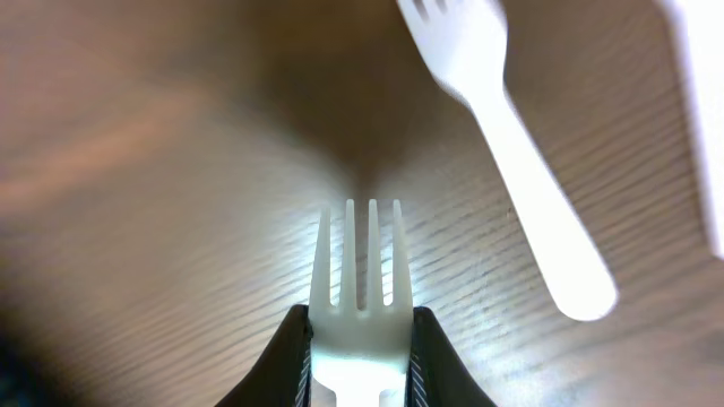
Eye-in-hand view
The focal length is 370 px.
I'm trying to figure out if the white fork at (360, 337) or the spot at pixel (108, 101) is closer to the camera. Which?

white fork at (360, 337)

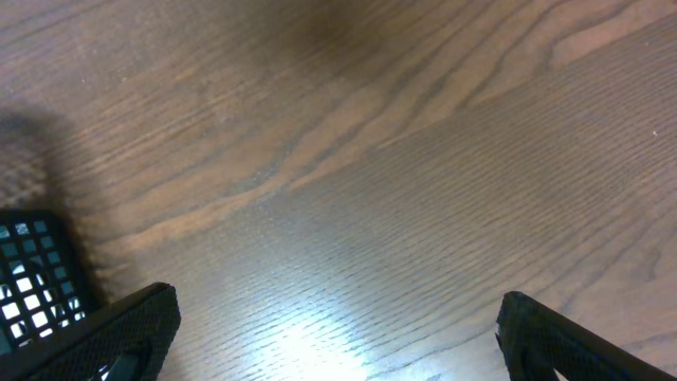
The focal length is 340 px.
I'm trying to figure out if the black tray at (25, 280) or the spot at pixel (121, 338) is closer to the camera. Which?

spot at pixel (121, 338)

